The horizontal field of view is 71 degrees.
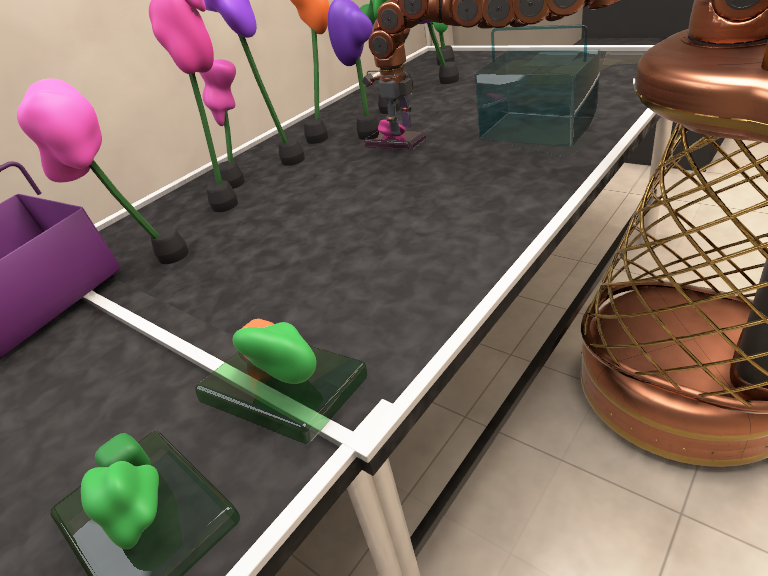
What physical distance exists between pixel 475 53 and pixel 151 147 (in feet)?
4.811

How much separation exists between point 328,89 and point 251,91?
22.21 inches

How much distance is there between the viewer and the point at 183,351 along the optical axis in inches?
36.63

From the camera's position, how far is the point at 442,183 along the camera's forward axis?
4.284ft

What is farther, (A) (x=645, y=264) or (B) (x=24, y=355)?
(A) (x=645, y=264)

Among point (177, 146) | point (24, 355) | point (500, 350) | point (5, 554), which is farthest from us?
point (177, 146)

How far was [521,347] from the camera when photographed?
1.820 m

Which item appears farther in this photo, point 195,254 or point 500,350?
point 500,350

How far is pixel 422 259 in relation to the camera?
1.058 m

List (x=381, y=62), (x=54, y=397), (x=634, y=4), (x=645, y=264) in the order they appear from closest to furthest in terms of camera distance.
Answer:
(x=54, y=397)
(x=381, y=62)
(x=645, y=264)
(x=634, y=4)

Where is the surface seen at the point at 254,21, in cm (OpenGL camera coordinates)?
(-32.8, 67.4, -135.3)

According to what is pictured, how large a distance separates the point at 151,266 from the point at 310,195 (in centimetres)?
42.1

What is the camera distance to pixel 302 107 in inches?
118.80

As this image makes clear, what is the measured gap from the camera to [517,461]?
147.7 cm

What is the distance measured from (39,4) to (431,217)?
177.0 cm

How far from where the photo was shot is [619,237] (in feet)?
5.915

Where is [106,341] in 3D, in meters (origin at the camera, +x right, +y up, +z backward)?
(-0.529, -0.102, -1.019)

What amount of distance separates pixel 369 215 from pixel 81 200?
61.94 inches

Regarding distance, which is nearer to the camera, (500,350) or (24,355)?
(24,355)

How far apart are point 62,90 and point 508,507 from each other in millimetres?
1360

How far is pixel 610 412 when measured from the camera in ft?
4.772

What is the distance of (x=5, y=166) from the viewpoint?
1.084m

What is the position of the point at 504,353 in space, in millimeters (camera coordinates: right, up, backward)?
(408, -222, -1812)
